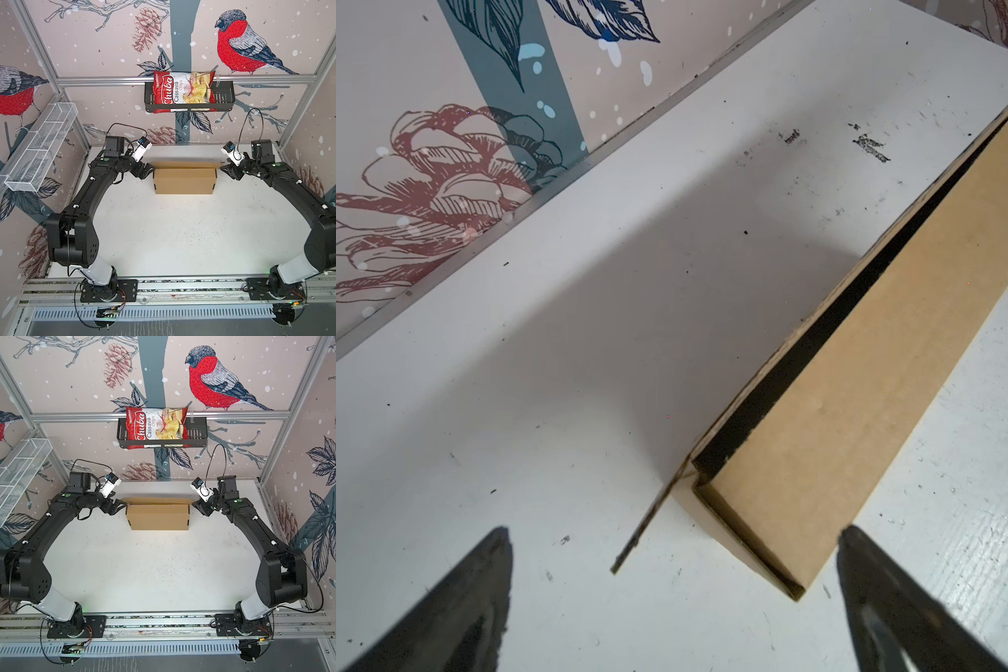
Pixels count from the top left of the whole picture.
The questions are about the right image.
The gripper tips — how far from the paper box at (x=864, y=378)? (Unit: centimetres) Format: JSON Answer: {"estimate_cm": 10.9}
